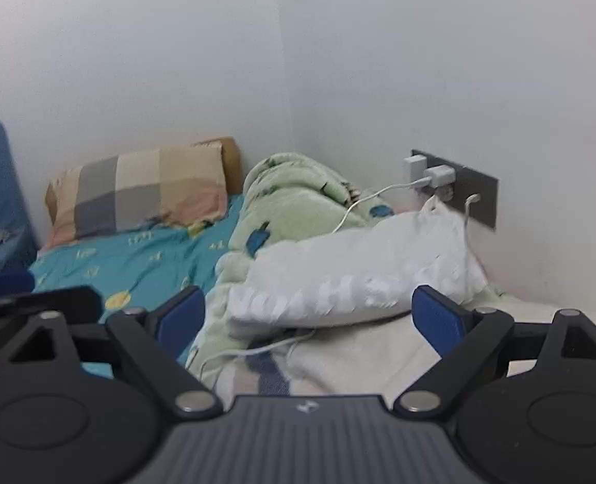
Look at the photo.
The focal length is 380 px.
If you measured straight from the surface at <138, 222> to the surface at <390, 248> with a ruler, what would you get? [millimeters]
1037 mm

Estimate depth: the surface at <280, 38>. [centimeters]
148.7 cm

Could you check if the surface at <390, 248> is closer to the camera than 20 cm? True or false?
false

